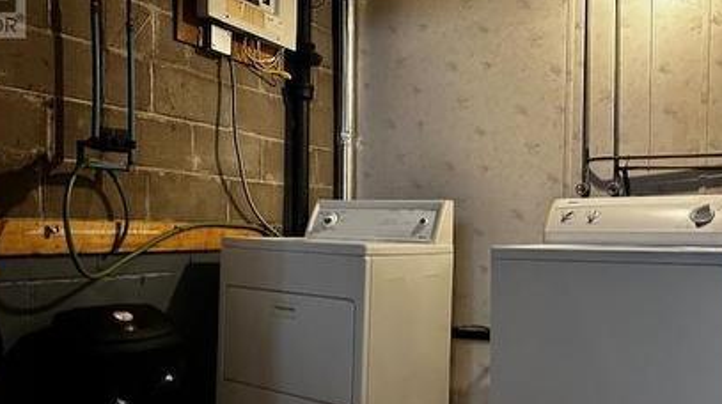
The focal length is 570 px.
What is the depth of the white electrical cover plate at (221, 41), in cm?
230.1
